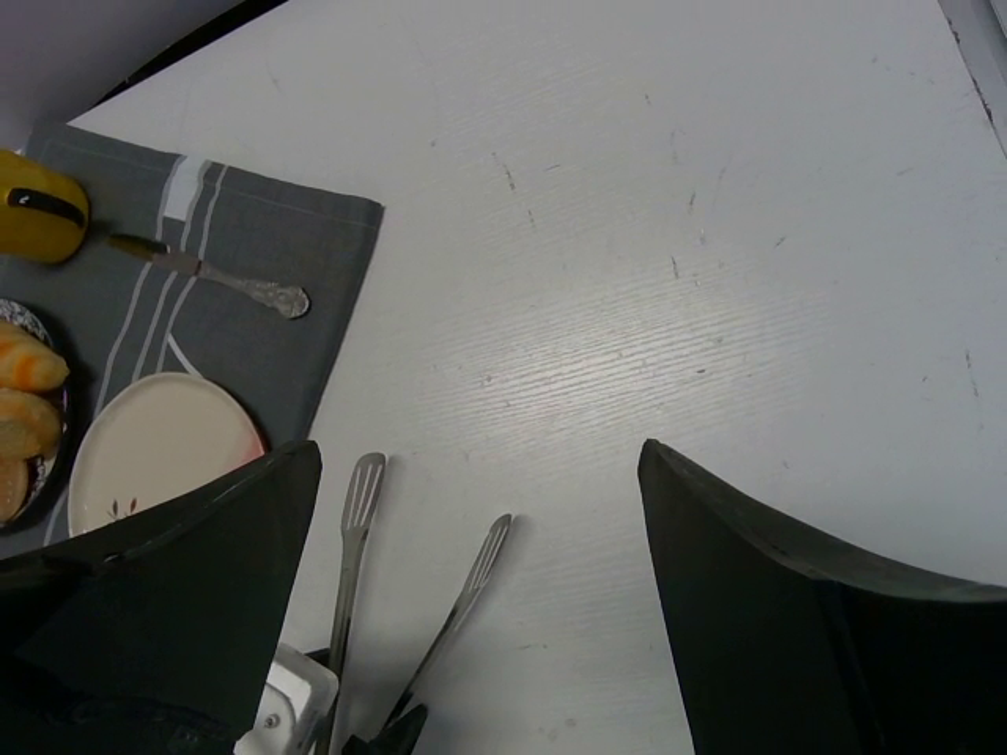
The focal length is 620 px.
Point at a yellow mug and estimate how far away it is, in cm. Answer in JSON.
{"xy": [43, 205], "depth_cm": 50.0}
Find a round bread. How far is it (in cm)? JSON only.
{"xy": [29, 420], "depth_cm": 49.8}
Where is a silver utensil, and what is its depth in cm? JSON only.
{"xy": [491, 549], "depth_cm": 41.2}
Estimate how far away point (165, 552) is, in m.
0.080
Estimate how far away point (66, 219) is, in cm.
53.1
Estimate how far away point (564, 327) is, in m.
0.414
